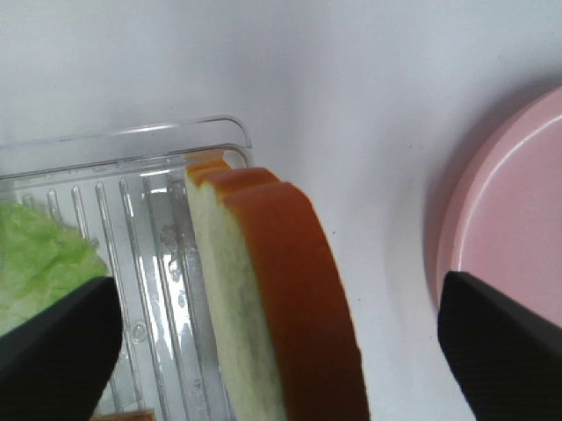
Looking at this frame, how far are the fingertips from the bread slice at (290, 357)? 0.030 metres
